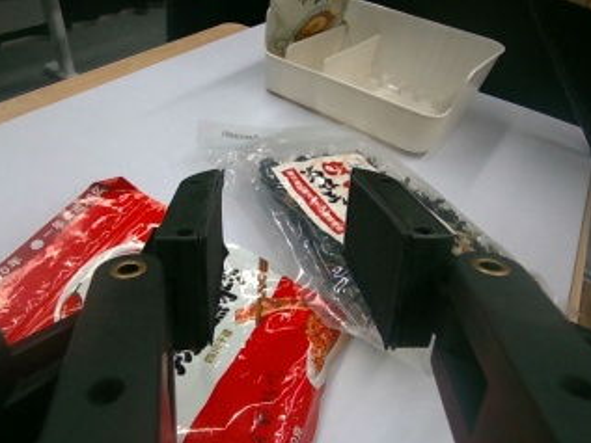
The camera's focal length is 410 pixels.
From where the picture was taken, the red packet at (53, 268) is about twenty-four centimetres away.
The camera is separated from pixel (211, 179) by eleven centimetres.
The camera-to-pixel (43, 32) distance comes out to one hundred ninety centimetres.
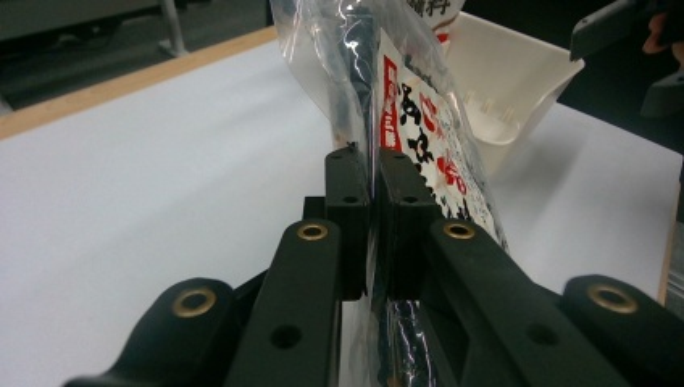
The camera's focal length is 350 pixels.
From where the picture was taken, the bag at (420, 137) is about fourteen centimetres away.
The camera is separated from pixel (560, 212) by thirty-two centimetres.
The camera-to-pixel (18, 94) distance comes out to one hundred forty-three centimetres.
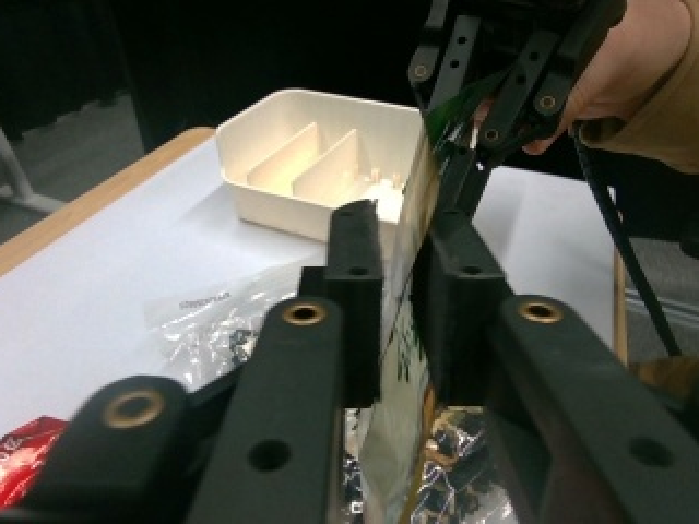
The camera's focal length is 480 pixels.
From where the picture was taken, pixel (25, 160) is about two hundred five centimetres away.
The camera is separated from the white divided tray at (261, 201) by forty-five centimetres.
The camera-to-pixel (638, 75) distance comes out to twenty-five centimetres.
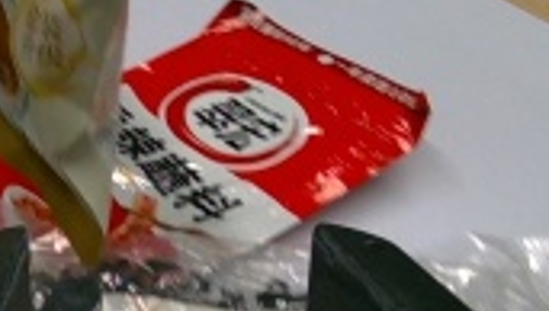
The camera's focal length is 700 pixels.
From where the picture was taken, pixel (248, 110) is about thirty-eight centimetres away.
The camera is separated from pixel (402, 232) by thirty-three centimetres.
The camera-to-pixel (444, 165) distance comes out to thirty-eight centimetres.
